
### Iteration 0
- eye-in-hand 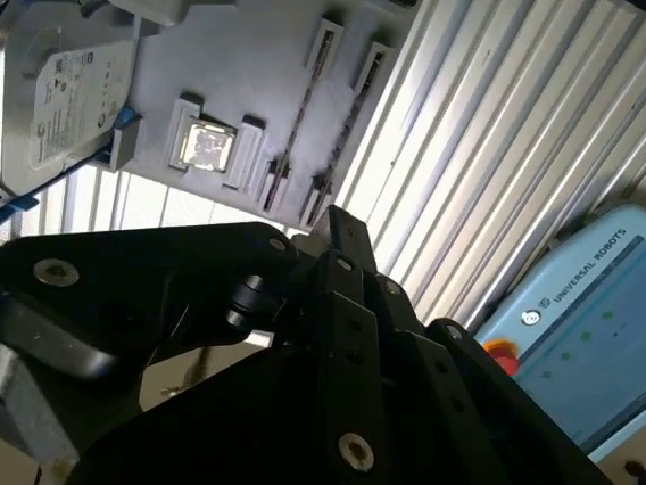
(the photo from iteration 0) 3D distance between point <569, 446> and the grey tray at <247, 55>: 30.1 centimeters

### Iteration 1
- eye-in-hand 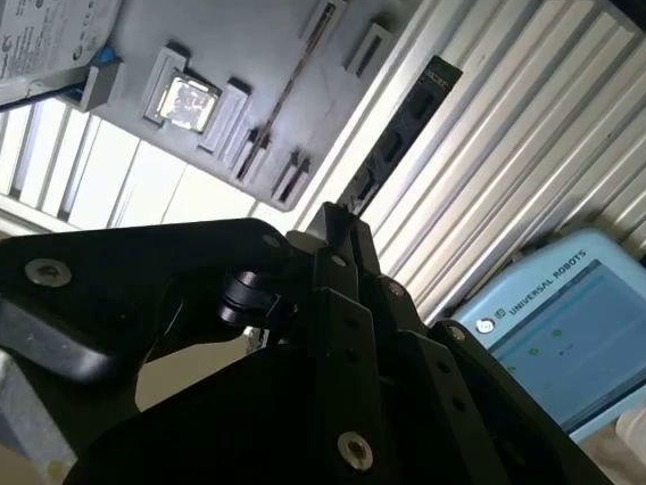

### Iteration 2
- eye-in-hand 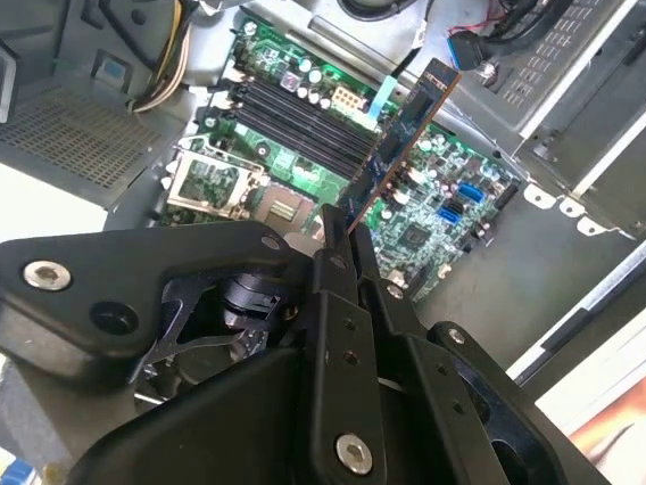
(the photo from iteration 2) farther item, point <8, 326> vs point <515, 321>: point <515, 321>
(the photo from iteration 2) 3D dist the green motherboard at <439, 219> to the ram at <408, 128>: 25.1 centimeters
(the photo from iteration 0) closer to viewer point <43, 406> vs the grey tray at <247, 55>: point <43, 406>
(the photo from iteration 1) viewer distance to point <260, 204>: 37.8 centimeters
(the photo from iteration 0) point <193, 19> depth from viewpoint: 30.2 centimeters
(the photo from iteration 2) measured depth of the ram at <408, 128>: 14.0 centimeters
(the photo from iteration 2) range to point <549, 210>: 32.3 centimeters
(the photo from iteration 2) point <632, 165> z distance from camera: 27.4 centimeters
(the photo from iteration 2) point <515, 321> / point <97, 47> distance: 35.3 centimeters
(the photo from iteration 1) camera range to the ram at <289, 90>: 32.5 centimeters
